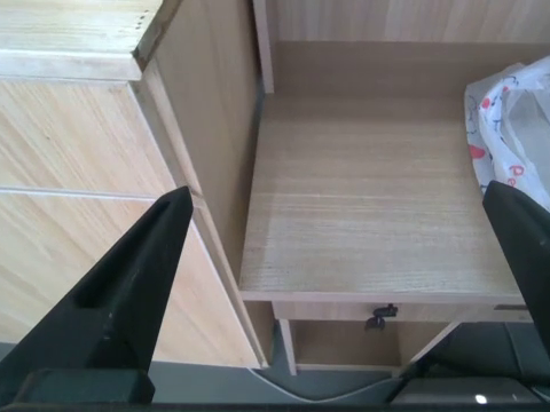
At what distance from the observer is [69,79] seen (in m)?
0.255

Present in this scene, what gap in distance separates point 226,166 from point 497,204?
35.9 cm

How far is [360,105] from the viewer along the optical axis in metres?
0.577

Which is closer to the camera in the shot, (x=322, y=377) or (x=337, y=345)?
(x=337, y=345)

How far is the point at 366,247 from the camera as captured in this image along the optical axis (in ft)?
1.444

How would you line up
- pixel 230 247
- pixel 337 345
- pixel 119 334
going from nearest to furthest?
1. pixel 119 334
2. pixel 230 247
3. pixel 337 345

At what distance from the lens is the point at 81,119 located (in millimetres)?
285

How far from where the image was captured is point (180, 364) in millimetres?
1061

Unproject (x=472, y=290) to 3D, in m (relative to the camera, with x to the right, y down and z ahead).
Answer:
(0.216, 0.093, 0.404)

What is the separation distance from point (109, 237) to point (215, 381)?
2.414ft

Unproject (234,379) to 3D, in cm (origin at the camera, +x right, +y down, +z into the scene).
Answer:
(-10.8, 46.6, 102.5)

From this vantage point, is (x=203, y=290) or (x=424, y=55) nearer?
(x=203, y=290)

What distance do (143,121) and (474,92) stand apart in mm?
489

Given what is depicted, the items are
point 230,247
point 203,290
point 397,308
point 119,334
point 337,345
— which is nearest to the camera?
point 119,334

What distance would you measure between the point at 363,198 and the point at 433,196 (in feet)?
0.295

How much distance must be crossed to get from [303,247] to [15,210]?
0.303 metres

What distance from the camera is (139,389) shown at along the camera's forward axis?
6.8 cm

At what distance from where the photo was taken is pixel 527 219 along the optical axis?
0.104 meters

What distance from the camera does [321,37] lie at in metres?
0.669

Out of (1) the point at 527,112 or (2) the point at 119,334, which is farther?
(1) the point at 527,112

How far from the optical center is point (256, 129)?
583 mm

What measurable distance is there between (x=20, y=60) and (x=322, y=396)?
0.991 m

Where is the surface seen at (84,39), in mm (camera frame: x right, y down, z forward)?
(-118, -103, 246)
